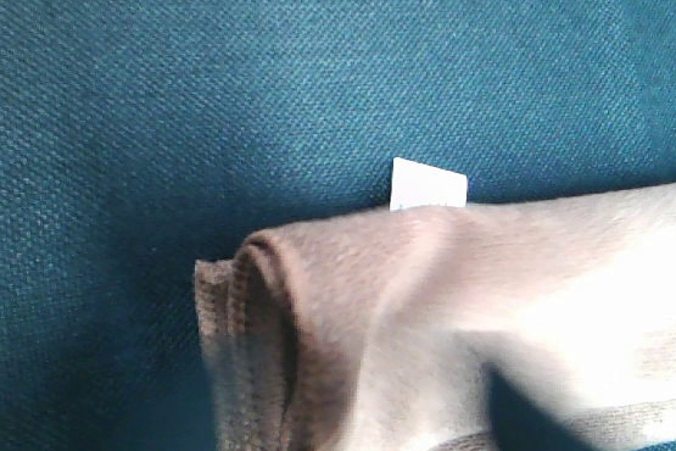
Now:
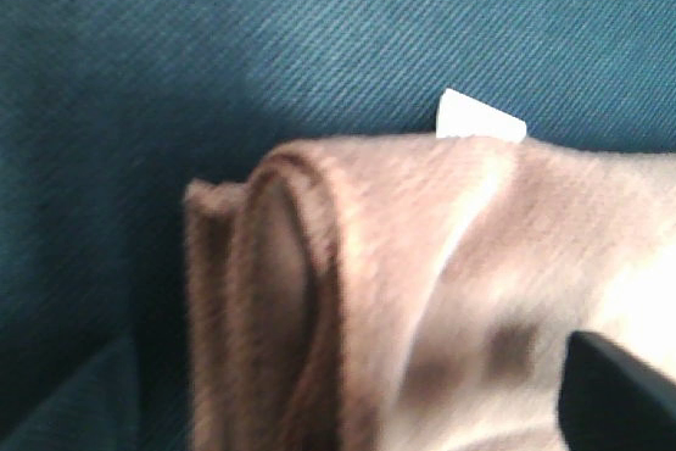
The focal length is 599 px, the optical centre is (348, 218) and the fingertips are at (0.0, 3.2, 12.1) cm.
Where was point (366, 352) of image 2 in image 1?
[322, 383]
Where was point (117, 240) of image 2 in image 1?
[143, 312]
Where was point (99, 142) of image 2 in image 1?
[125, 239]
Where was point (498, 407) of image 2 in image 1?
[457, 416]
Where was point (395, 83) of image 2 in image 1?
[350, 161]
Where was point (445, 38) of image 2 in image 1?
[387, 119]
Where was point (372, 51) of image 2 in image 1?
[328, 139]
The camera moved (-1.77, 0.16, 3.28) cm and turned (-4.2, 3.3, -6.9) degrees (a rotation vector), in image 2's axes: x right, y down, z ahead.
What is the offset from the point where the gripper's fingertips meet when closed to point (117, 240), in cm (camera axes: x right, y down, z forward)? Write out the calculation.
Same point in image 1: (143, 312)
Lens distortion: small
Corrected for the turn = (143, 312) rotated by (4.2, -3.3, 6.9) degrees = (98, 241)
Disparity in x = 98 - 117 = -19 px
Pixels from centre = 98 - 348 = -250 px
Depth = (focal length · move right - pixels from centre · move ahead) / disparity = (599 · (-1.77) - (-250) · 3.28) / (-19) = (-1060.23 - (-820)) / (-19) = -240.23 / (-19) = 12.6 cm
Right of the camera = (x - centre x) · depth / focal length = (117 - 348) · 12.6 / 599 = -4.9 cm
Down from the camera = (y - centre y) · depth / focal length = (240 - 218) · 12.6 / 599 = 0.5 cm
From the fingertips = (right, down, depth) - fingertips = (-4.9, 0.5, 12.6) - (0.0, 3.2, 12.1) = (-4.9, -2.7, 0.5) cm
Is that point where the fingertips would close? no
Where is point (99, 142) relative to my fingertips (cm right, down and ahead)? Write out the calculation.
Same point in image 1: (125, 239)
Lens distortion: small
Corrected for the turn = (125, 239) rotated by (4.2, -3.3, 6.9) degrees = (86, 165)
Disparity in y = 165 - 142 = 23 px
Pixels from centre = 165 - 218 = -53 px
Depth = (focal length · move down - pixels from centre · move ahead) / disparity = (599 · 0.16 - (-53) · 3.28) / 23 = (95.84 - (-173.84)) / 23 = 269.68 / 23 = 11.7 cm
Right of the camera = (x - centre x) · depth / focal length = (99 - 348) · 11.7 / 599 = -4.9 cm
Down from the camera = (y - centre y) · depth / focal length = (142 - 218) · 11.7 / 599 = -1.5 cm
From the fingertips = (right, down, depth) - fingertips = (-4.9, -1.5, 11.7) - (0.0, 3.2, 12.1) = (-4.9, -4.7, -0.4) cm
Is that point where the fingertips would close? no
